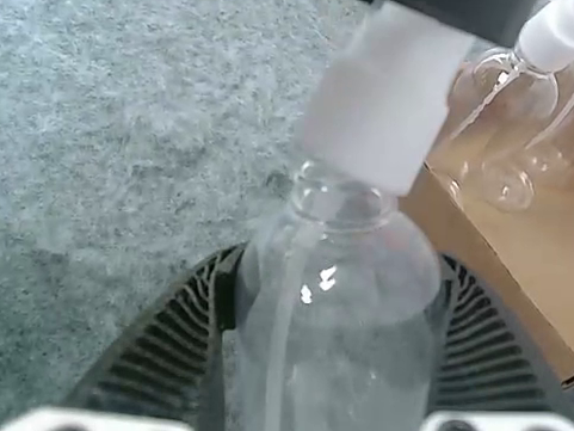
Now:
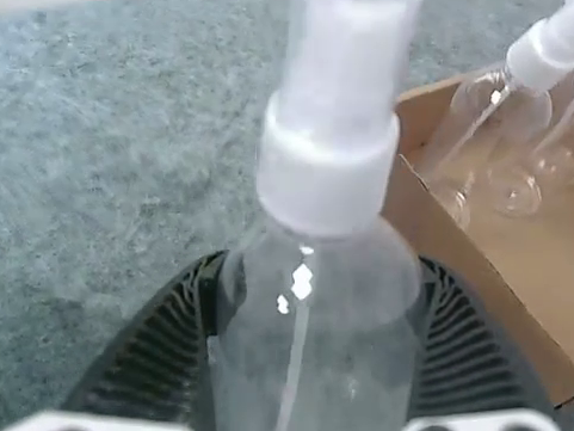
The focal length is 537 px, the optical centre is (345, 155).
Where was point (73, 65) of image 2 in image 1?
[70, 22]
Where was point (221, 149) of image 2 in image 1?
[217, 119]
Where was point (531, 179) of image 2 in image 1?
[524, 175]
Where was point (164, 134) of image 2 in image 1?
[159, 99]
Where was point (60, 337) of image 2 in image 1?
[41, 290]
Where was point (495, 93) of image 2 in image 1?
[503, 74]
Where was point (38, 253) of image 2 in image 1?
[24, 205]
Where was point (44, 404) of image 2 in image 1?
[20, 358]
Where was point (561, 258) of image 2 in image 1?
[550, 253]
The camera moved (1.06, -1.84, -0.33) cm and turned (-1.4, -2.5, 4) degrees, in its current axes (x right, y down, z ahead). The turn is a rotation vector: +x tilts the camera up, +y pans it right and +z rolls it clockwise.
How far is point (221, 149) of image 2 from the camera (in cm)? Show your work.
In image 1: (217, 119)
Lens distortion: small
With the camera's turn undone = (217, 119) rotated by (1.4, 2.5, -4) degrees = (239, 114)
Disparity in y = 114 - 149 = -35 px
Pixels from centre = 114 - 155 = -41 px
Depth = (focal length × move down - pixels from centre × move ahead) / disparity = (537 × (-1.84) - (-41) × (-0.33)) / (-35) = (-988.08 - 13.53) / (-35) = -1001.61 / (-35) = 28.6 cm
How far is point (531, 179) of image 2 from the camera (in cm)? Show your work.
In image 1: (524, 175)
Lens distortion: small
With the camera's turn undone = (524, 175) rotated by (1.4, 2.5, -4) degrees = (551, 149)
Disparity in y = 149 - 179 = -30 px
Pixels from centre = 149 - 155 = -6 px
Depth = (focal length × move down - pixels from centre × move ahead) / disparity = (537 × (-1.84) - (-6) × (-0.33)) / (-30) = (-988.08 - 1.98) / (-30) = -990.06 / (-30) = 33.0 cm
